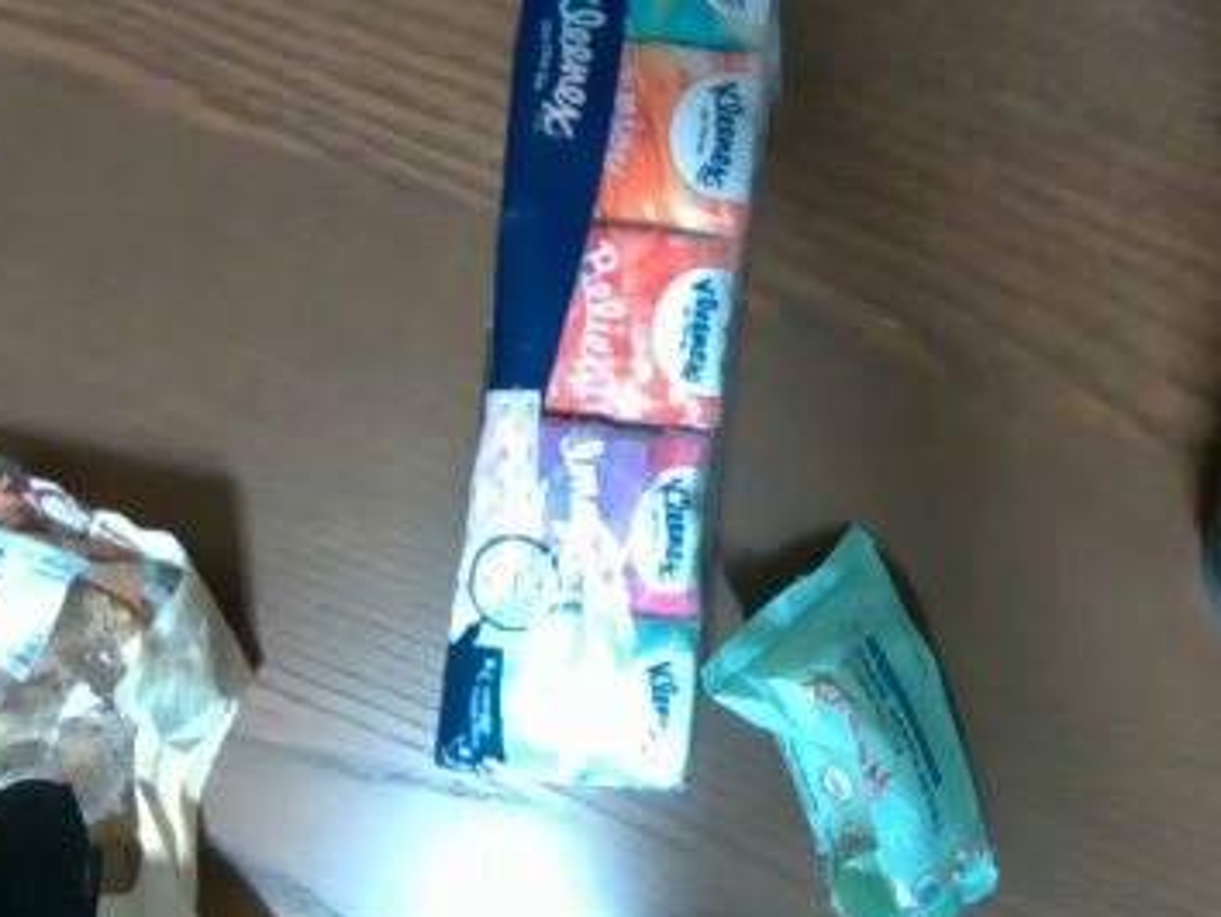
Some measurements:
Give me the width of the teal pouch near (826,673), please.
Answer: ~5.5 cm
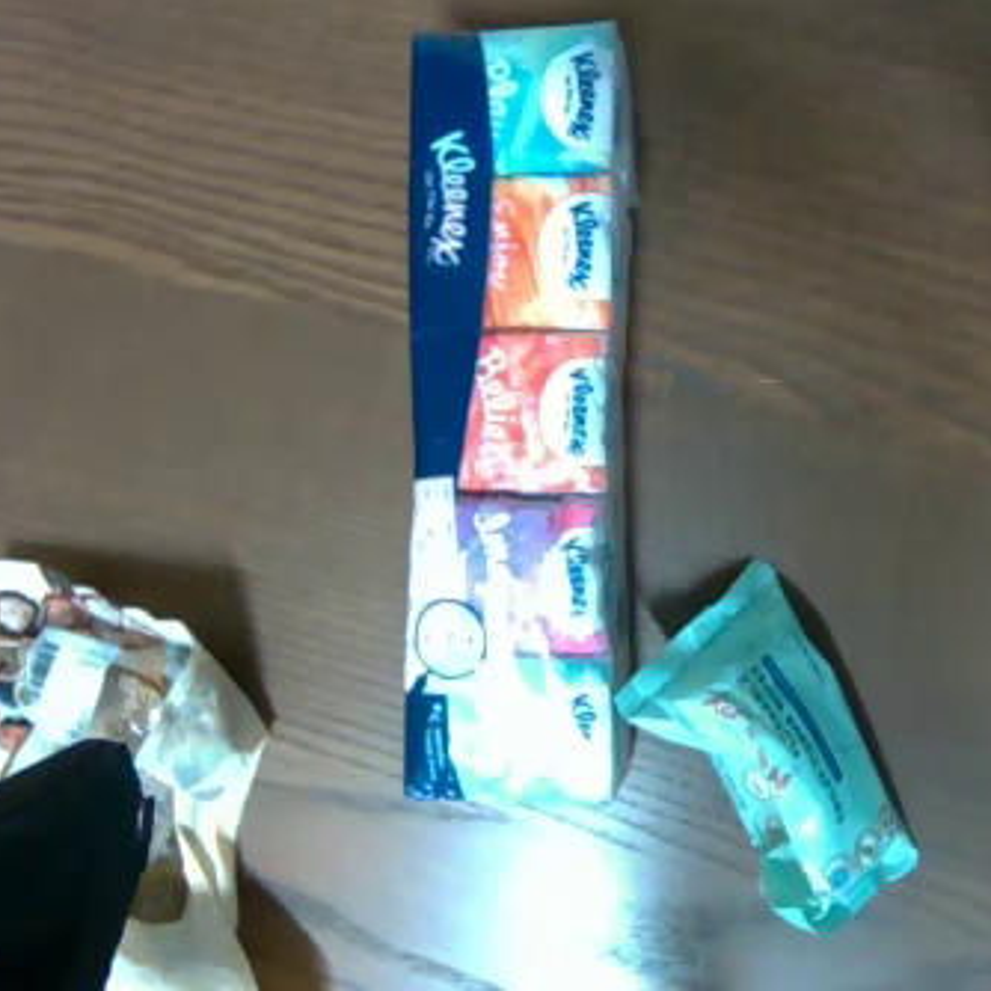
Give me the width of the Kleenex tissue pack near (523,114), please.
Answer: ~7.0 cm
